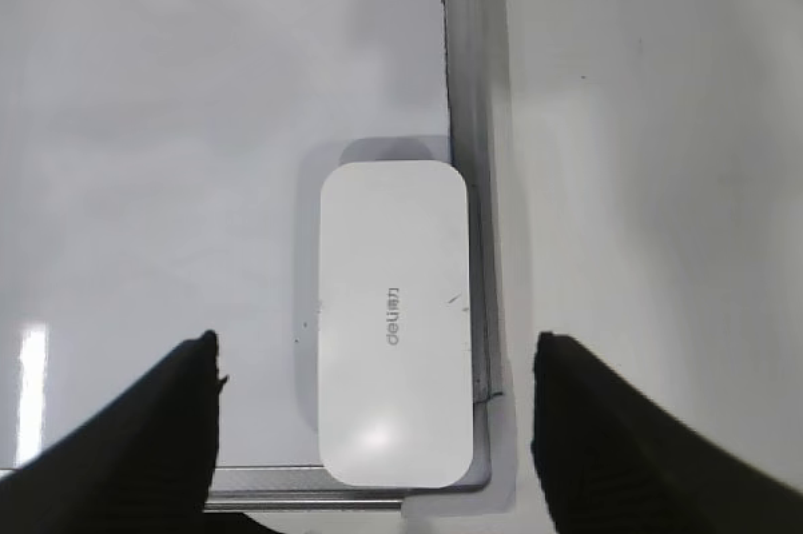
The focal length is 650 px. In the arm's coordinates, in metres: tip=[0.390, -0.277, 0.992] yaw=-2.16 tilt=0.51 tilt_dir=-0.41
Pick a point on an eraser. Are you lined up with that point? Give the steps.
Eraser: pixel (392, 325)
Spot straight below the gripper: (401, 330)
Error right in the image ≈ -0.004 m
Error up in the image ≈ 0.002 m
Image right, in the arm's axes = (cos(yaw), sin(yaw)) = (cos(-2.16), sin(-2.16)) = (-0.556, -0.831)
Image up, in the arm's axes = (-sin(yaw), cos(yaw)) = (0.831, -0.556)
Move = error right · image right + error up · image up = -0.004 · (-0.556, -0.831) + 0.002 · (0.831, -0.556) = (0.004, 0.002) m
New position = tip + move = (0.390, -0.277) + (0.004, 0.002) = (0.394, -0.275) m
Distance to move = √(0.004² + 0.002²) = 0.004 m
Lined up (within 0.02 m)? 0.004 < 0.02, so yes
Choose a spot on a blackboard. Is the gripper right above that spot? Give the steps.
Blackboard: pixel (396, 240)
Spot straight below the gripper: (401, 330)
Error right in the image ≈ -0.001 m
Error up in the image ≈ 0.036 m
Image right, in the arm's axes = (cos(yaw), sin(yaw)) = (cos(-2.16), sin(-2.16)) = (-0.556, -0.831)
Image up, in the arm's axes = (-sin(yaw), cos(yaw)) = (0.831, -0.556)
Move = error right · image right + error up · image up = -0.001 · (-0.556, -0.831) + 0.036 · (0.831, -0.556) = (0.030, -0.019) m
New position = tip + move = (0.390, -0.277) + (0.030, -0.019) = (0.420, -0.296) m
Distance to move = √(0.030² + (-0.019)²) = 0.036 m
Lined up (within 0.02 m)? 0.036 ≥ 0.02, so no
